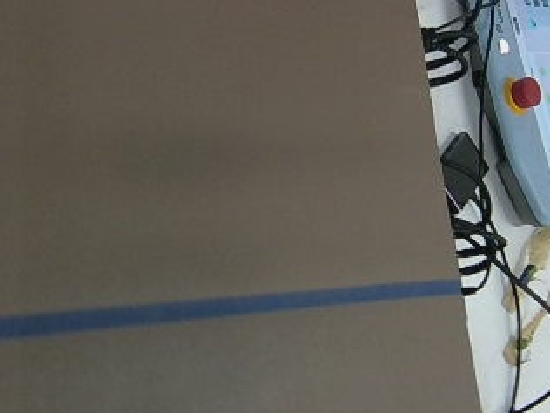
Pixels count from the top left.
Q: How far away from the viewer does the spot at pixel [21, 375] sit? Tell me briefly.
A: About 14.1in from the camera.
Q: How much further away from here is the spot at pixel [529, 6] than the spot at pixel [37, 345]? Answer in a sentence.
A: My estimate is 18.0in.
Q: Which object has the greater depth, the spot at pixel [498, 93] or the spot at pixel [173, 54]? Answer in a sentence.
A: The spot at pixel [498, 93] is deeper.
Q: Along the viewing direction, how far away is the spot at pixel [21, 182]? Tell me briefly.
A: Looks like 14.6in.
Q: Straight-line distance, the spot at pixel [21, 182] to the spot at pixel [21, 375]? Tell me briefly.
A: Approximately 3.5in.
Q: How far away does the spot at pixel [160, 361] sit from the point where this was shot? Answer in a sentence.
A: It's about 15.9in away.
